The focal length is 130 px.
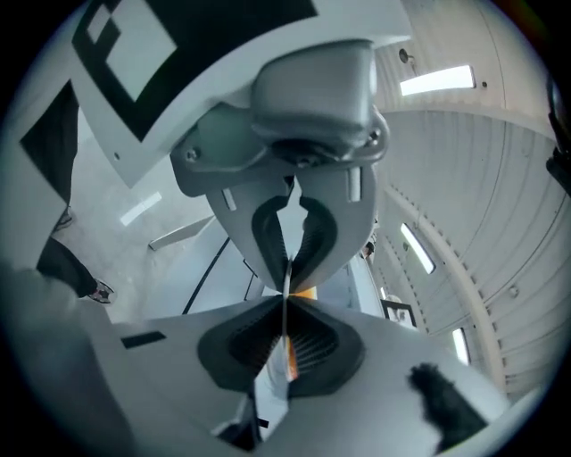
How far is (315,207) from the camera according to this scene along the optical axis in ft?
0.265

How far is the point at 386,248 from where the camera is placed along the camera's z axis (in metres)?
3.555

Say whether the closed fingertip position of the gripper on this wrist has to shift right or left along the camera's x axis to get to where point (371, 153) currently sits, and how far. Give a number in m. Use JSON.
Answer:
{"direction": "right", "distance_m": 0.049}

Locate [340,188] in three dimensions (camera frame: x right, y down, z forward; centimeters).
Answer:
(3.0, -2.3, 7.2)

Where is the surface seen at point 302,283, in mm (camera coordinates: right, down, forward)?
(14, 50, 115)

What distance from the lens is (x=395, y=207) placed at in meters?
2.673

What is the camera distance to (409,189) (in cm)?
214.2

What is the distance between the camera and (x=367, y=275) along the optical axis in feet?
0.784

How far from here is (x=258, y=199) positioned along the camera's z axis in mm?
80

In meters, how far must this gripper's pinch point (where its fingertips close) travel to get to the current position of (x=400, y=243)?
3.971

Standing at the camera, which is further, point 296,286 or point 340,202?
point 296,286

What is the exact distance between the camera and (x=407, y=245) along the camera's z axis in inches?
84.78

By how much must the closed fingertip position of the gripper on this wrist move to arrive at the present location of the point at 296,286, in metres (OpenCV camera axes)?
(0.015, 0.001, 0.012)

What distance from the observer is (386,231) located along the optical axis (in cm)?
345.3

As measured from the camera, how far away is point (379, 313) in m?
0.169

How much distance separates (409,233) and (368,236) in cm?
289.3

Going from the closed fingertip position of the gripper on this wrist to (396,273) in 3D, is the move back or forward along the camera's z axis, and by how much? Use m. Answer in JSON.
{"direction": "forward", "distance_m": 3.082}

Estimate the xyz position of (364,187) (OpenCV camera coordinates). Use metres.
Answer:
(0.045, -0.023, 0.070)

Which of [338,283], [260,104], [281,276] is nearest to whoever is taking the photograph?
[260,104]

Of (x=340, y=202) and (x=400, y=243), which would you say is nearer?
(x=340, y=202)

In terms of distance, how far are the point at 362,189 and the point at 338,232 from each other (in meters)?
0.032

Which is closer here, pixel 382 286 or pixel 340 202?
pixel 340 202

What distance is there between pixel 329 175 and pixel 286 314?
92 millimetres

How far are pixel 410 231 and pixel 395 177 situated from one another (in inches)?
52.64

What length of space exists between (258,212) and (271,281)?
64 mm

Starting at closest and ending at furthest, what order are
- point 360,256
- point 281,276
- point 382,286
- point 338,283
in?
point 281,276
point 360,256
point 338,283
point 382,286
